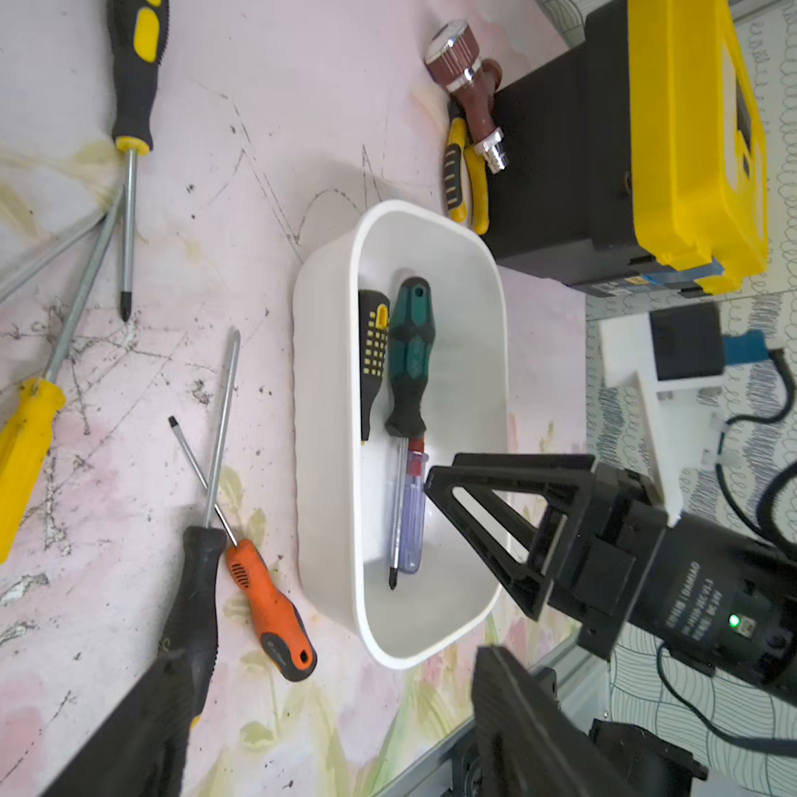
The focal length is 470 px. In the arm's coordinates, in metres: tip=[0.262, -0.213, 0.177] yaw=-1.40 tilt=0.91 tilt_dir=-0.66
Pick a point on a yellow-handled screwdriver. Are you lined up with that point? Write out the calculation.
Yellow-handled screwdriver: at (8, 472)
Where the gripper would land if lowered vertically: (86, 557)
Gap right in the picture ≈ -0.034 m
Gap up in the picture ≈ 0.035 m
Picture right, in the arm's axes = (cos(yaw), sin(yaw)) = (cos(-1.40), sin(-1.40)) = (0.170, -0.985)
Picture up, in the arm's axes = (-sin(yaw), cos(yaw)) = (0.985, 0.170)
Move = gap right × picture right + gap up × picture up = -0.034 × (0.170, -0.985) + 0.035 × (0.985, 0.170) = (0.029, 0.039) m
Goal = tip + move = (0.262, -0.213) + (0.029, 0.039) = (0.291, -0.174) m
Length of the move = √(0.029² + 0.039²) = 0.049 m
Lined up (within 0.02 m)? 0.049 ≥ 0.02, so no
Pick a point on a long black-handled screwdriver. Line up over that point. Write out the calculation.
Long black-handled screwdriver: at (198, 584)
Where the gripper would land if lowered vertically: (86, 557)
Gap right in the picture ≈ 0.046 m
Gap up in the picture ≈ -0.016 m
Picture right, in the arm's axes = (cos(yaw), sin(yaw)) = (cos(-1.40), sin(-1.40)) = (0.170, -0.985)
Picture up, in the arm's axes = (-sin(yaw), cos(yaw)) = (0.985, 0.170)
Move = gap right × picture right + gap up × picture up = 0.046 × (0.170, -0.985) + (-0.016) × (0.985, 0.170) = (-0.008, -0.048) m
Goal = tip + move = (0.262, -0.213) + (-0.008, -0.048) = (0.254, -0.261) m
Length of the move = √((-0.008)² + (-0.048)²) = 0.049 m
Lined up before the move (within 0.02 m)? 0.049 ≥ 0.02, so no
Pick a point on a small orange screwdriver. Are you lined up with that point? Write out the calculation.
Small orange screwdriver: at (270, 613)
Where the gripper would land if lowered vertically: (86, 557)
Gap right in the picture ≈ 0.090 m
Gap up in the picture ≈ -0.038 m
Picture right, in the arm's axes = (cos(yaw), sin(yaw)) = (cos(-1.40), sin(-1.40)) = (0.170, -0.985)
Picture up, in the arm's axes = (-sin(yaw), cos(yaw)) = (0.985, 0.170)
Move = gap right × picture right + gap up × picture up = 0.090 × (0.170, -0.985) + (-0.038) × (0.985, 0.170) = (-0.022, -0.095) m
Goal = tip + move = (0.262, -0.213) + (-0.022, -0.095) = (0.240, -0.308) m
Length of the move = √((-0.022)² + (-0.095)²) = 0.098 m
Lined up (within 0.02 m)? 0.098 ≥ 0.02, so no
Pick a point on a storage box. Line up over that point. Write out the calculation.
Storage box: at (322, 407)
Where the gripper would land if lowered vertically: (86, 557)
Gap right in the picture ≈ 0.105 m
Gap up in the picture ≈ 0.067 m
Picture right, in the arm's axes = (cos(yaw), sin(yaw)) = (cos(-1.40), sin(-1.40)) = (0.170, -0.985)
Picture up, in the arm's axes = (-sin(yaw), cos(yaw)) = (0.985, 0.170)
Move = gap right × picture right + gap up × picture up = 0.105 × (0.170, -0.985) + 0.067 × (0.985, 0.170) = (0.084, -0.092) m
Goal = tip + move = (0.262, -0.213) + (0.084, -0.092) = (0.346, -0.305) m
Length of the move = √(0.084² + (-0.092)²) = 0.125 m
Lined up before the move (within 0.02 m)? 0.125 ≥ 0.02, so no
